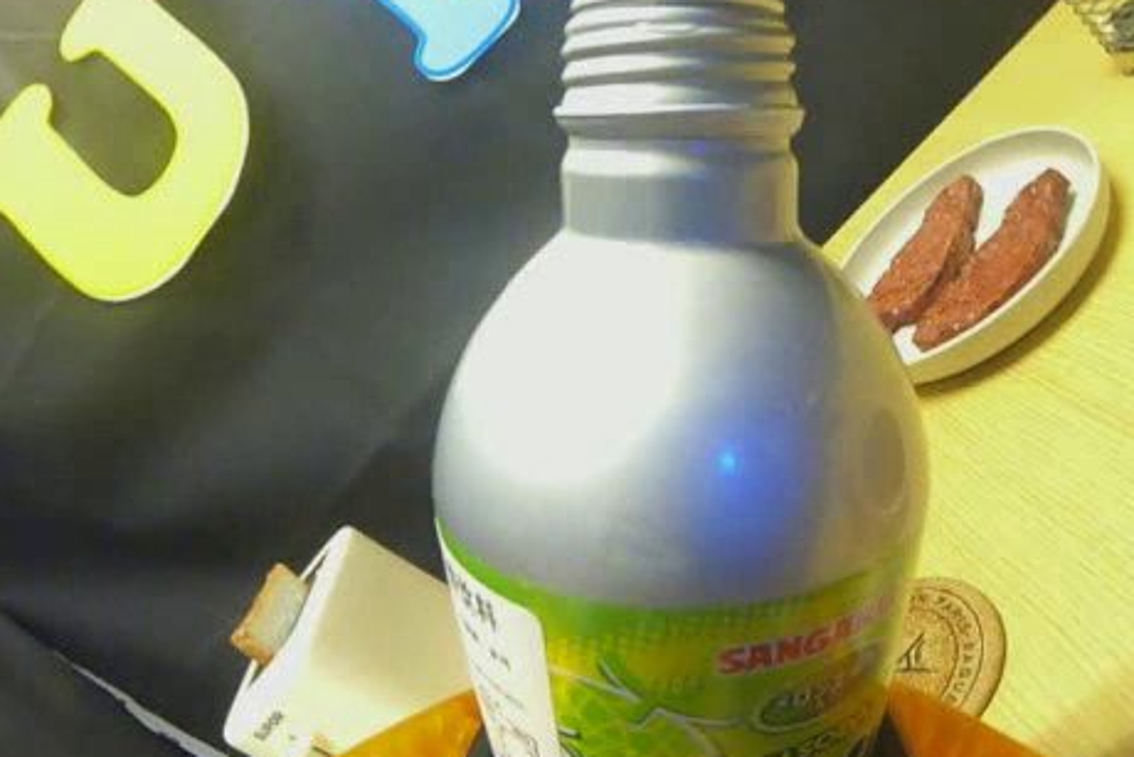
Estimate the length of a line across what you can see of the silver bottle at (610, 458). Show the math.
True size ≈ 5.8 cm
Edges: (440, 421), (922, 528)
Size in the image = √((922 − 440)² + (528 − 421)²) = 494 px
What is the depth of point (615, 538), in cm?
7.9
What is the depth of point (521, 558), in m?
0.084
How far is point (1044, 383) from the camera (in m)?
0.370
